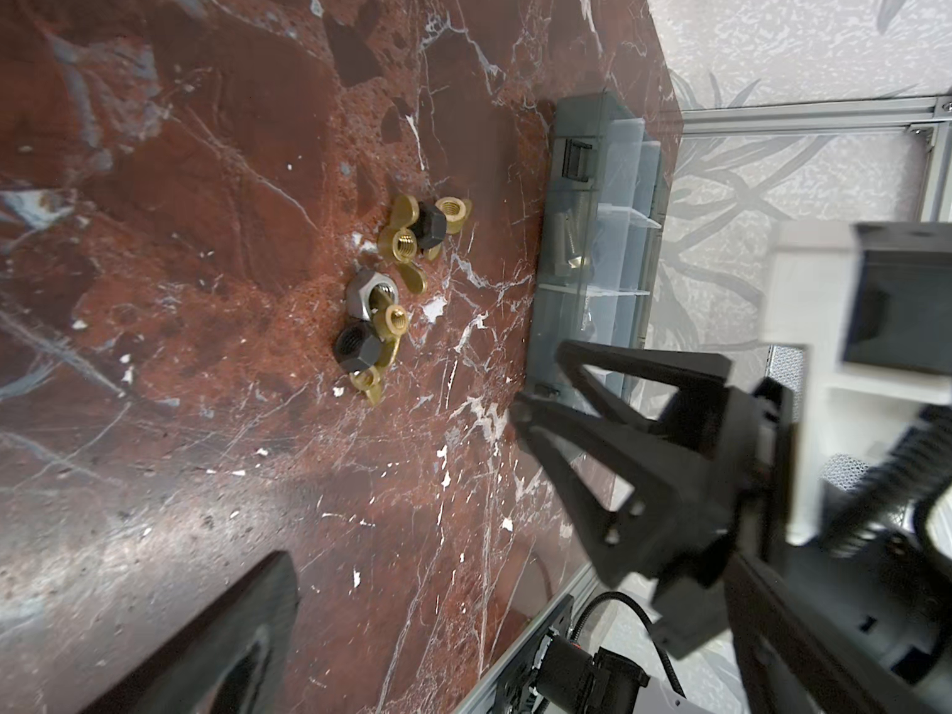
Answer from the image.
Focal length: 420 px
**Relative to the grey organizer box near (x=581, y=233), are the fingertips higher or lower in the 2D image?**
lower

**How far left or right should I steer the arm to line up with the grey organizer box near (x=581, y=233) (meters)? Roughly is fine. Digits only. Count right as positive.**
0.06

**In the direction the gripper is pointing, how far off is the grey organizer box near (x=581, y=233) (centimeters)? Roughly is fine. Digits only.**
28

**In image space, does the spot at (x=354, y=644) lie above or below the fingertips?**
below

